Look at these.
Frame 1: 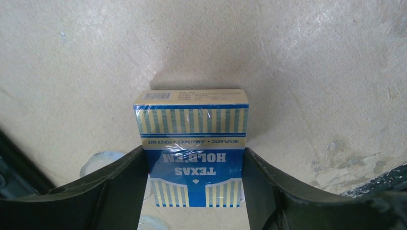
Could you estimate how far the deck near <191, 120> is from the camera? about 4.6 inches
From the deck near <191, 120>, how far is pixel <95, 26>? about 3.1 inches
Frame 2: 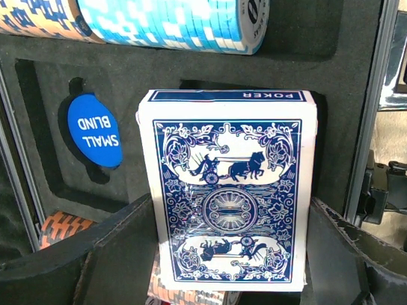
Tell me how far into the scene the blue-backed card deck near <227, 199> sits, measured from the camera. about 5.1 inches
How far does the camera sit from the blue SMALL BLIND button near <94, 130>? about 8.4 inches
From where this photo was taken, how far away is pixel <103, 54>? about 6.4 inches
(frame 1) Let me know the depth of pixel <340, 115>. about 5.5 inches
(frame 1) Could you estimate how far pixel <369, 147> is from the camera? about 6.0 inches
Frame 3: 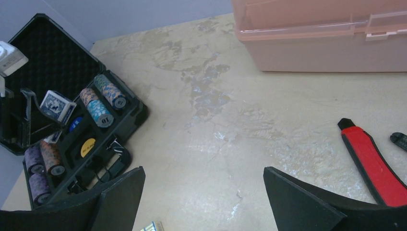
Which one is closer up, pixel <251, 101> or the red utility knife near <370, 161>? the red utility knife near <370, 161>
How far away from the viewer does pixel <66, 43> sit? about 22.0 inches
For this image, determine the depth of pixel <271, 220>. about 12.0 inches
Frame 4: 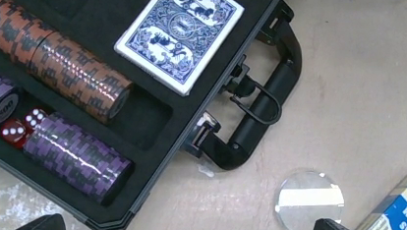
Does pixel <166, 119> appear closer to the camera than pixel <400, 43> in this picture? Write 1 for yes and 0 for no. 1
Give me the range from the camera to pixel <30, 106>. about 13.1 inches
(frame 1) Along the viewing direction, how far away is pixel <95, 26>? about 4.7 inches
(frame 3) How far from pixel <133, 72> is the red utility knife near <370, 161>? about 23.1 inches
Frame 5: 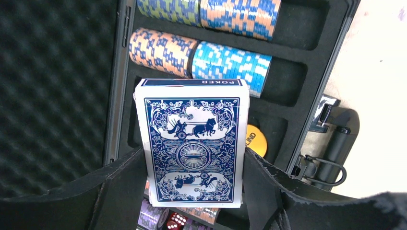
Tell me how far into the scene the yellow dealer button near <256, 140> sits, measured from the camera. about 8.8 inches
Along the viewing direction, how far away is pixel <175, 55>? about 7.8 inches
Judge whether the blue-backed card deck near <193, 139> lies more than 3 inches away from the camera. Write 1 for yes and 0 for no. 1
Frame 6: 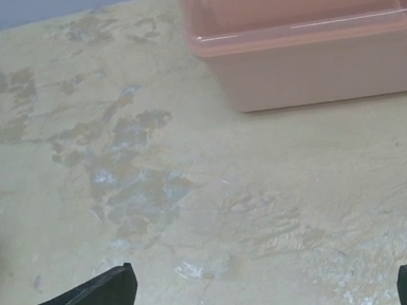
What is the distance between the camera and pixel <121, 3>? about 22.8 inches
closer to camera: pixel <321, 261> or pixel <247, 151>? pixel <321, 261>
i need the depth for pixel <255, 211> about 15.5 inches
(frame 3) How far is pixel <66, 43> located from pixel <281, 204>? about 26.1 inches
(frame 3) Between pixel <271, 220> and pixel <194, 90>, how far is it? about 12.0 inches
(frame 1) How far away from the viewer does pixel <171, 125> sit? about 4.7 inches
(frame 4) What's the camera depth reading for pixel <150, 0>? about 13.8 inches
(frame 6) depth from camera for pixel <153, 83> about 19.7 inches
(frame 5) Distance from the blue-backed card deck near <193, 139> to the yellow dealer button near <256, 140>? about 4.6 inches
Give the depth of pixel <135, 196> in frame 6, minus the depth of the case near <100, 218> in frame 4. 5.0 inches
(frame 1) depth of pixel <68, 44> about 5.0 inches
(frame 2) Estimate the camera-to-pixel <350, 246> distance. about 3.3 inches
